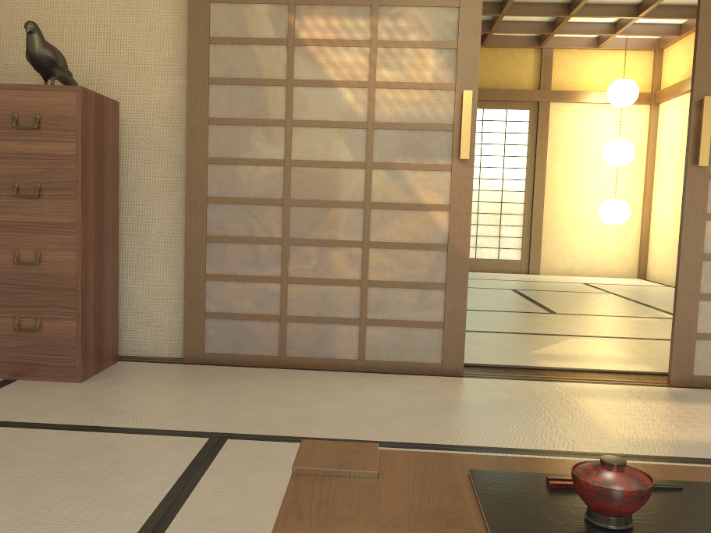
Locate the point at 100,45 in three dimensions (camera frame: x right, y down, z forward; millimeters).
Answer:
(-1211, -1047, 3270)

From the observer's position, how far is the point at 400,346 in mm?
3227

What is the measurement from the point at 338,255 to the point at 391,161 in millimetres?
495

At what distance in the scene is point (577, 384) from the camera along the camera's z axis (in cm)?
311

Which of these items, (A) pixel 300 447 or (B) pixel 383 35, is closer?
(A) pixel 300 447

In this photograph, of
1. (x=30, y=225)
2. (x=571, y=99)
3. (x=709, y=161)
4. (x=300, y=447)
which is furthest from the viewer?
(x=571, y=99)

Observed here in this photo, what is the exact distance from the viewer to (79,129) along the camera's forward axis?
2.71 m

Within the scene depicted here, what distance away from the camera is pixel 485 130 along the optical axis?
29.7ft

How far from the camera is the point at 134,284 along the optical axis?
335 centimetres

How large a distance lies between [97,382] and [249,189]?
42.6 inches

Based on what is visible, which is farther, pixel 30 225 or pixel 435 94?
pixel 435 94

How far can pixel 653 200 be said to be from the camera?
8908mm

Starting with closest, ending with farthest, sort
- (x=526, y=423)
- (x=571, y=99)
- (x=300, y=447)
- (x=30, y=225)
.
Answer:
(x=300, y=447)
(x=526, y=423)
(x=30, y=225)
(x=571, y=99)

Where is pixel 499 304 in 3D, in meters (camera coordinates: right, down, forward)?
(1.21, 0.32, 5.83)

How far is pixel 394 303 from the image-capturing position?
3.21 metres

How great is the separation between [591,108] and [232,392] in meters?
7.60

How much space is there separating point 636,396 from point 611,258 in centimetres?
656

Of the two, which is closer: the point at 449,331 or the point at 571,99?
the point at 449,331

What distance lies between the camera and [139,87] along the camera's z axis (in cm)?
328

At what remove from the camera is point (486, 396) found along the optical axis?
2.85 m

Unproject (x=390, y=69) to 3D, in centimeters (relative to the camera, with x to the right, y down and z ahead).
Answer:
(16, -89, 313)

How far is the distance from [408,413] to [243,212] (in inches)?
49.2

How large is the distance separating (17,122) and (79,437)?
1333 millimetres
